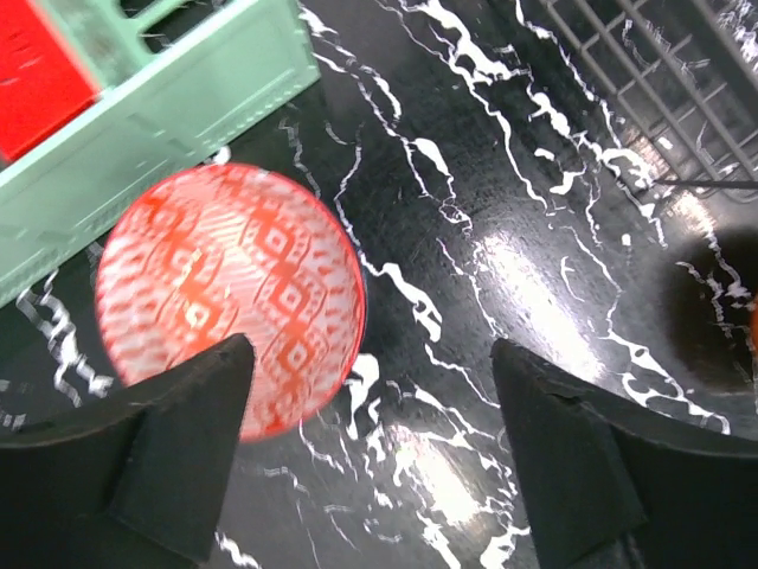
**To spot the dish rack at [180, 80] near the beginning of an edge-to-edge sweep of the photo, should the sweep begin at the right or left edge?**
left

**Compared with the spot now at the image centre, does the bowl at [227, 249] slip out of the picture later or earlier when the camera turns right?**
earlier

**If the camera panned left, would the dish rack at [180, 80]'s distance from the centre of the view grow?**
no

